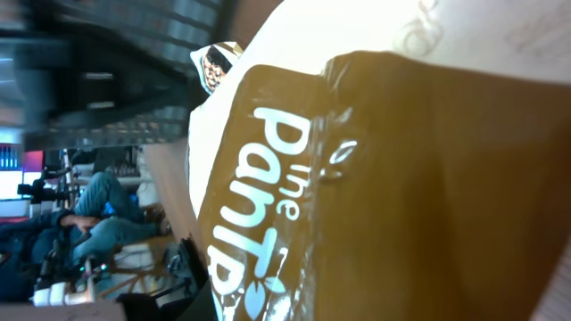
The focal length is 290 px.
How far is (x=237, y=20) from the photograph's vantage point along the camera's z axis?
511mm

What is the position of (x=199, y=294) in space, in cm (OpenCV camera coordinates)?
(-14.8, 24.1, 51.0)

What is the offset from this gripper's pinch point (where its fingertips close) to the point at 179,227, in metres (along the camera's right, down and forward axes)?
(-0.236, 0.123, 0.565)

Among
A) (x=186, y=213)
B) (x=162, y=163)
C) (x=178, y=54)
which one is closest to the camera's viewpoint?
(x=178, y=54)

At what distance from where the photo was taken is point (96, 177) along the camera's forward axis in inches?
75.82

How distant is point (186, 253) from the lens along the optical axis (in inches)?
23.05

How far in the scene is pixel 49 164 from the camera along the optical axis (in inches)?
89.44

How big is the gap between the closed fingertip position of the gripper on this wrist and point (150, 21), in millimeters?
449

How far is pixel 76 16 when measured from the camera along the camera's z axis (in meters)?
0.363

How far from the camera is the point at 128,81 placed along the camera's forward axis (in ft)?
0.713

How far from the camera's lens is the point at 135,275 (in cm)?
167.8

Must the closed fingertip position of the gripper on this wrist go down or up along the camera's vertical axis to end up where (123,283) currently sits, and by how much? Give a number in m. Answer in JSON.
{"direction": "down", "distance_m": 0.666}

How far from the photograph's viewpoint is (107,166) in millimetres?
3257

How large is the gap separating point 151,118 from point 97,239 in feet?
4.661

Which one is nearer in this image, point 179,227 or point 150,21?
point 150,21

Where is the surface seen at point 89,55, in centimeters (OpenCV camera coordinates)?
(-13.3, -7.1, 19.7)

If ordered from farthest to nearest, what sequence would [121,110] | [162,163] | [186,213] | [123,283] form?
[123,283], [162,163], [186,213], [121,110]

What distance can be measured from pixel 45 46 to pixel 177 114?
1.196ft

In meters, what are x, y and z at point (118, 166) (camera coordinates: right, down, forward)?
(-1.898, 0.083, 3.313)

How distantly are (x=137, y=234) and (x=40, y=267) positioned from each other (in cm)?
46.2

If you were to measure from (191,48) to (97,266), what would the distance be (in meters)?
1.577

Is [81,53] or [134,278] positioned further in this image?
[134,278]

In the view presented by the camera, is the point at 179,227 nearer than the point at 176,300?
No

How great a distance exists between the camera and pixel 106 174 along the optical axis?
1.981 metres

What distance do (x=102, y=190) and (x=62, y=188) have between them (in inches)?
18.75

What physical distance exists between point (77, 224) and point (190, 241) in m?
1.574
